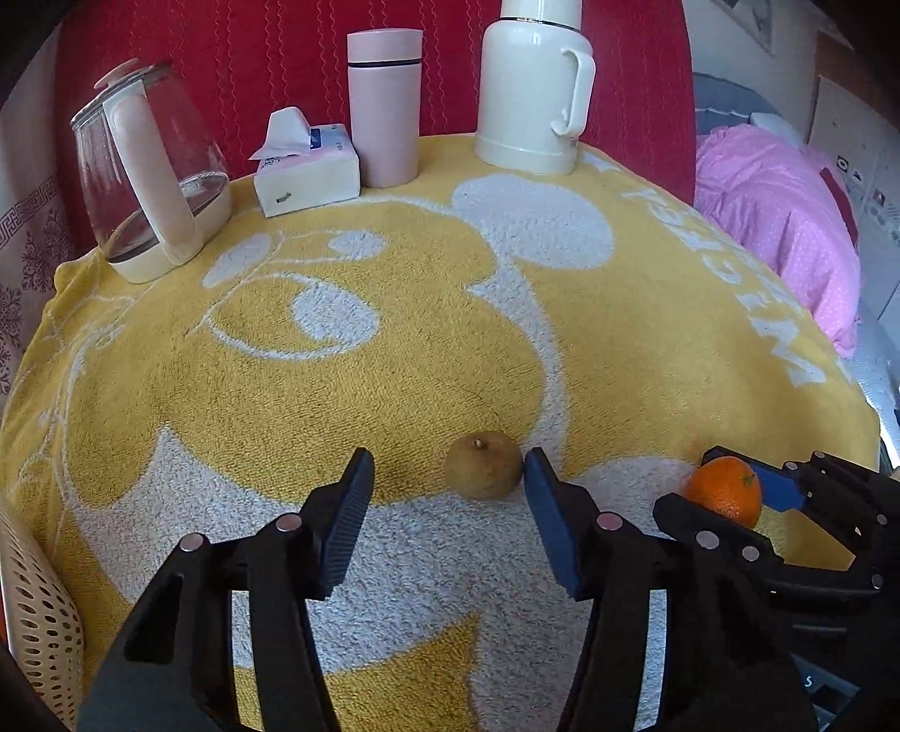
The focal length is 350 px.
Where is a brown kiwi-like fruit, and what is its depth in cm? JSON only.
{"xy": [482, 466], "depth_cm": 11.6}
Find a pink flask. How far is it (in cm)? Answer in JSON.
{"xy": [376, 117], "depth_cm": 23.8}
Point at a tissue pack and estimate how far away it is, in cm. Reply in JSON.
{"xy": [323, 174], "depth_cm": 24.9}
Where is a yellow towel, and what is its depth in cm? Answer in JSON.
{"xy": [579, 316], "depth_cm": 18.8}
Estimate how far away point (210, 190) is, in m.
0.235
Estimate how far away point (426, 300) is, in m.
0.190
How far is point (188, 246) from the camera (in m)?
0.215
